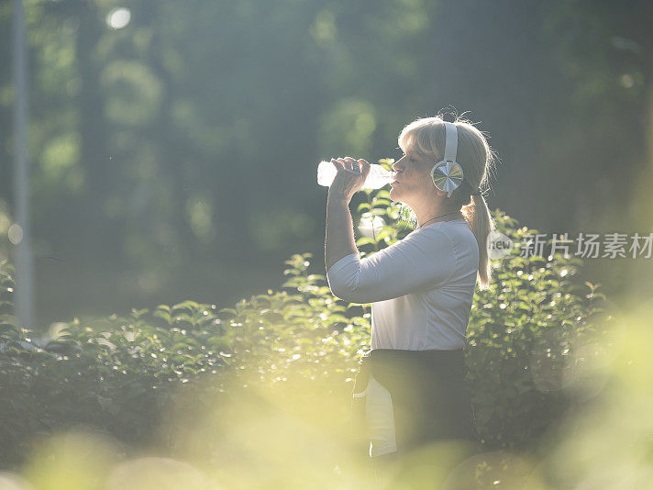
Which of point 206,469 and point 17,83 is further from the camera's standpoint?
point 17,83

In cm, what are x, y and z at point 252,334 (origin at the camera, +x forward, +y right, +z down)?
(902, -40, 48)

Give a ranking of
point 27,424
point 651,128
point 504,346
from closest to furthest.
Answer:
point 27,424 → point 504,346 → point 651,128

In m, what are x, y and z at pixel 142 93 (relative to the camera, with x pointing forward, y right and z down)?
(44.15, -4.88, -4.03)

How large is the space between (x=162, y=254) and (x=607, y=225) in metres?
28.2

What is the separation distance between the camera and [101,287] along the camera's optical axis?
46143 mm

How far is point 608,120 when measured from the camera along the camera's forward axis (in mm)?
23603

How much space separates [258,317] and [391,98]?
2922cm

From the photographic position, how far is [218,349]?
28.4 feet

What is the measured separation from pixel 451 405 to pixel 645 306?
3.32m

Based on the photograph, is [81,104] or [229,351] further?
[81,104]

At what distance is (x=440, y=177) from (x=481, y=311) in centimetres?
508

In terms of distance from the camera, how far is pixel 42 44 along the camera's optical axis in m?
42.2

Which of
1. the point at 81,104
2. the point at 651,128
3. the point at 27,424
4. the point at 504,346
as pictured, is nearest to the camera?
the point at 27,424

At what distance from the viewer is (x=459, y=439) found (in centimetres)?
434

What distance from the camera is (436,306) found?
4.37m

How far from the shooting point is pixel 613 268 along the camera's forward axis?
16.8m

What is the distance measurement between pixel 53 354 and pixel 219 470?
1.03 m

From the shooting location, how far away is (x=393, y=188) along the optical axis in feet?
15.5

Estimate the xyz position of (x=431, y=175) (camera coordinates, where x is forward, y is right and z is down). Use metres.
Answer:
(4.52, 0.29, -0.19)

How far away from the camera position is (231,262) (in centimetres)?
4721

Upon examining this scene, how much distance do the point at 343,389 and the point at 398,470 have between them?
4.60 metres

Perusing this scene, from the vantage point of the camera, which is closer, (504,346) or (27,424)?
(27,424)
